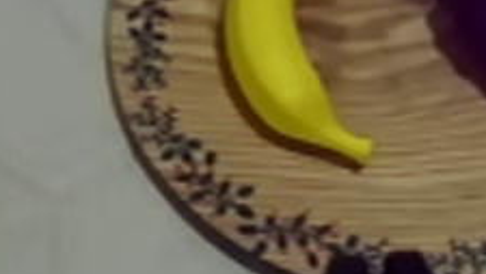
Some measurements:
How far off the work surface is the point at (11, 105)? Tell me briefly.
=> Its height is 0.0 centimetres.
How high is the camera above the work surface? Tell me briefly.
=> The camera is at 36.0 centimetres.
